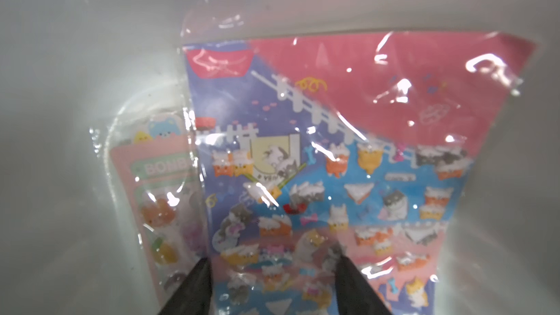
1. Does the hand's line of travel pass the stickers at (335, 183) at a distance of 2 cm or less?
No.
2. how far ahead of the gripper tips is the stickers at (335, 183) along its axis
I need it in cm. Tell me briefly.
I'd say 1.1 cm.
